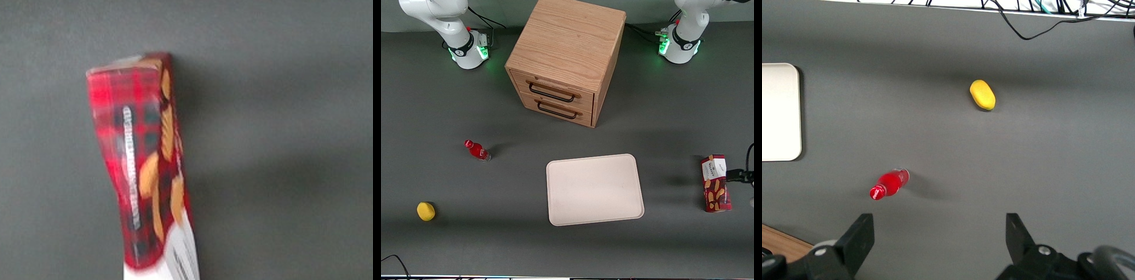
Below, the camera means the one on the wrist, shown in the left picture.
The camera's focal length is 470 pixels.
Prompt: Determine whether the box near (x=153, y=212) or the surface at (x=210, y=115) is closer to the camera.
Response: The box near (x=153, y=212) is the nearer one.

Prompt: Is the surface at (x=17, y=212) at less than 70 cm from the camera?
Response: Yes.

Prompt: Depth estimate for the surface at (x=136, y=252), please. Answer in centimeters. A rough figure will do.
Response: Looks like 27 cm.

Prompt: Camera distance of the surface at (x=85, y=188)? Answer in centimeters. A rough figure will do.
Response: Roughly 38 cm from the viewpoint.

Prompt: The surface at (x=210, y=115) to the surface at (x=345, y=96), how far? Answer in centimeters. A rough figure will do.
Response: 11 cm or so.

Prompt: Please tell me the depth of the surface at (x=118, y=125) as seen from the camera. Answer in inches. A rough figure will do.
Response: It's 10 in away.

